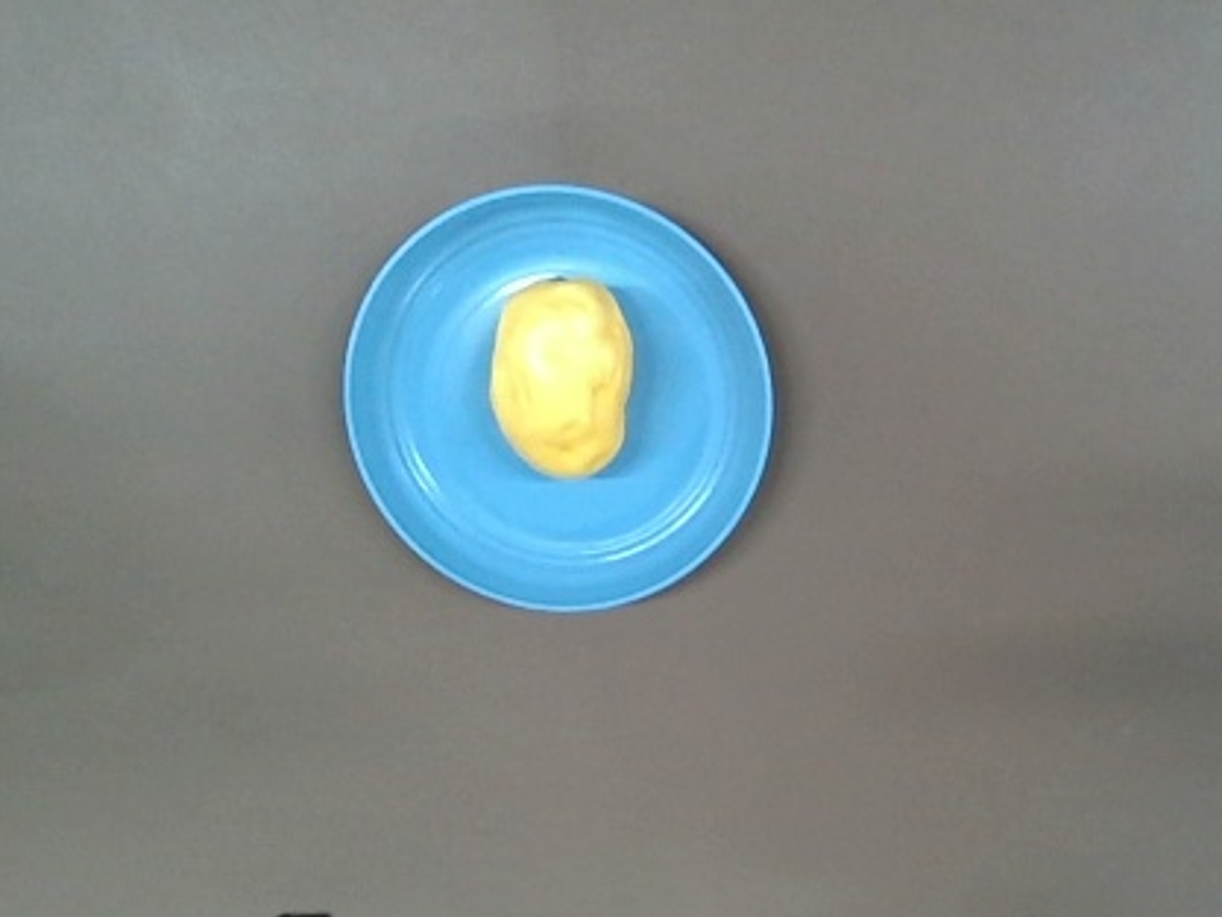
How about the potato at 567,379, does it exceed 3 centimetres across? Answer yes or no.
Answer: Yes.
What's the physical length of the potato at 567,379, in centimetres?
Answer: About 8.8 centimetres.
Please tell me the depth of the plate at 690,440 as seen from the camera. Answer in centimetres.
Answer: About 54.7 centimetres.
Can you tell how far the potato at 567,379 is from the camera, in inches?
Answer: About 19.5 inches.
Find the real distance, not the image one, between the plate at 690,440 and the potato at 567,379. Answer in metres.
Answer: About 0.076 metres.
